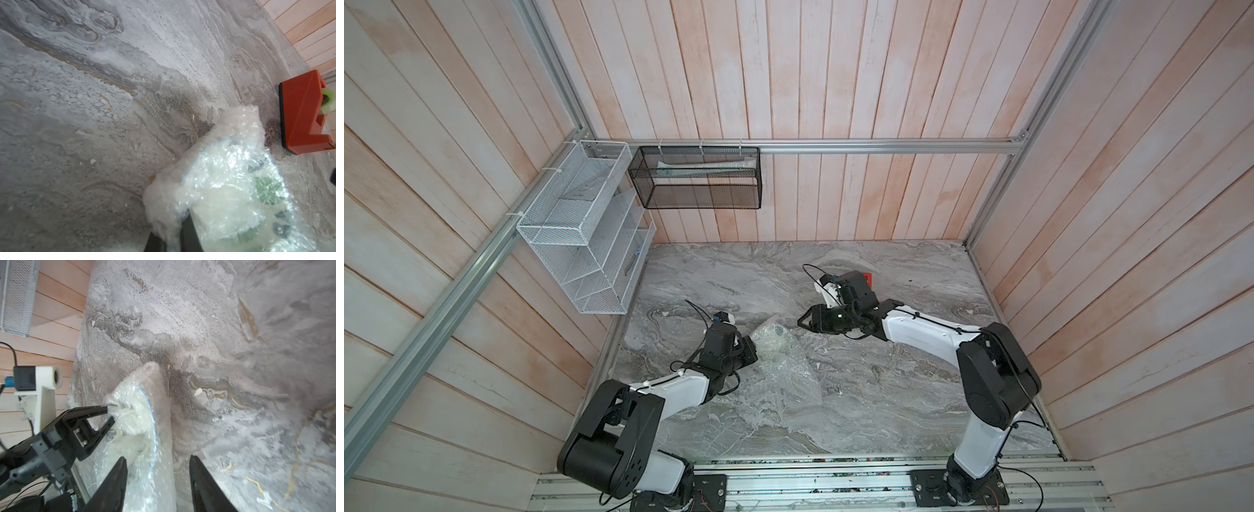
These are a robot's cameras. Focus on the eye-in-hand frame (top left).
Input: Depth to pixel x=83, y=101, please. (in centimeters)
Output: 11.3 cm
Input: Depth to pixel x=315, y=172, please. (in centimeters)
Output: 35.0 cm
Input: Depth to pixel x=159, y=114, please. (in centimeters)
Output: 14.4 cm
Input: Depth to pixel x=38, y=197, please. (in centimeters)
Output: 9.0 cm
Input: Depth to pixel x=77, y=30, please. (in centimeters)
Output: 12.1 cm
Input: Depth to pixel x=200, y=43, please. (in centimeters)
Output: 20.0 cm
